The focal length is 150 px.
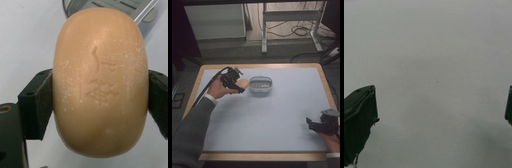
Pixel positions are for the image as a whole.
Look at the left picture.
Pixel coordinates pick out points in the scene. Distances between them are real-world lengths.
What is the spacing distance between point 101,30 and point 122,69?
0.026 meters

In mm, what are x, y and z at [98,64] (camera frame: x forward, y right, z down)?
(82, 8, -10)

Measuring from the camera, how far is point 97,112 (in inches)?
3.19

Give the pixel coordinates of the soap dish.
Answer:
(147,12)

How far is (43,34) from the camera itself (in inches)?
8.74

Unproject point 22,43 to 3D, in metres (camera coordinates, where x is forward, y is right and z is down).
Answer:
(0.223, -0.090, -0.059)

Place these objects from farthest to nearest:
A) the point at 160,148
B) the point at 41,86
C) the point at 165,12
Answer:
1. the point at 165,12
2. the point at 160,148
3. the point at 41,86

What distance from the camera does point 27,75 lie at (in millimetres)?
213

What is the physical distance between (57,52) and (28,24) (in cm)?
16.5

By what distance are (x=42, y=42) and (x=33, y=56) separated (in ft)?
0.079

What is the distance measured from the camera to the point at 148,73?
0.333ft

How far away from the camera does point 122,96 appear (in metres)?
0.081

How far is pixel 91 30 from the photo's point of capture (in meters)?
0.086

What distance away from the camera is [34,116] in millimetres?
76

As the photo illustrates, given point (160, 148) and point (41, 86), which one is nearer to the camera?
point (41, 86)

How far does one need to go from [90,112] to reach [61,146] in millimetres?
131

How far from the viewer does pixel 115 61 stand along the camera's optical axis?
0.270ft

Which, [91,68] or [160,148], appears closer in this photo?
[91,68]
